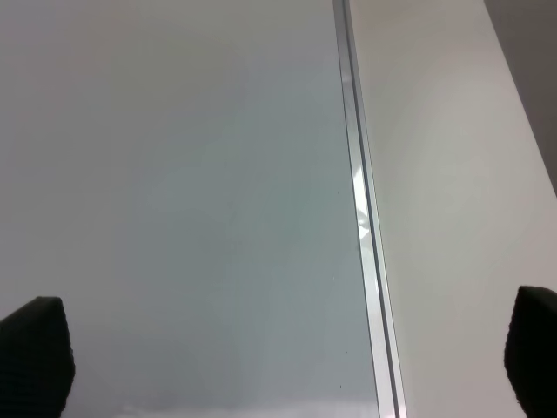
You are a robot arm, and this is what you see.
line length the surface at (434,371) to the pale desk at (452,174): 20.2 centimetres
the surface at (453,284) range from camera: 43.3 centimetres
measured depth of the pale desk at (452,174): 50.9 centimetres
